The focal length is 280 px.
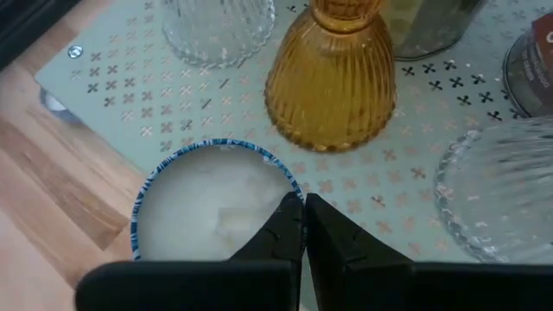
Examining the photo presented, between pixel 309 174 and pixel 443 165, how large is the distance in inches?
2.50

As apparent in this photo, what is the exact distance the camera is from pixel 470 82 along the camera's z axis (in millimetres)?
145

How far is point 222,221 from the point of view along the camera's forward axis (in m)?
0.120

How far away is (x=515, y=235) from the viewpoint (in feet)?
0.396

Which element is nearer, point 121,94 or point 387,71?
point 387,71

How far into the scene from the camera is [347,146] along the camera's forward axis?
0.452 feet

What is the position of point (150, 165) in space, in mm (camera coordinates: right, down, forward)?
(-65, 4, 146)

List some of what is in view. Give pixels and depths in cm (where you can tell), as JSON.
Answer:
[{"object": "blue-and-white candle cup", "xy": [212, 203], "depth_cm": 12.1}, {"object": "amber glass holder", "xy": [333, 82]}]

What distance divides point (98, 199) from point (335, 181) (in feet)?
0.932

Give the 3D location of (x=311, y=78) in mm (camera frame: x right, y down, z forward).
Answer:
(14, -32, 115)

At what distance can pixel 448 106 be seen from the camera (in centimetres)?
14.2

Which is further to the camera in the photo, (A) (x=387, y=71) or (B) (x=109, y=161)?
(B) (x=109, y=161)

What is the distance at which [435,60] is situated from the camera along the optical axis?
5.96 inches

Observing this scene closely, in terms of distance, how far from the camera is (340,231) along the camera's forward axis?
2.87 inches

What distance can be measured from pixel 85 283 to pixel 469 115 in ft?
0.539

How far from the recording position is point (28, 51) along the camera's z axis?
1.239 feet

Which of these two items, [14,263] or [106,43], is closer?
[106,43]

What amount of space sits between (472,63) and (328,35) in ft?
0.310
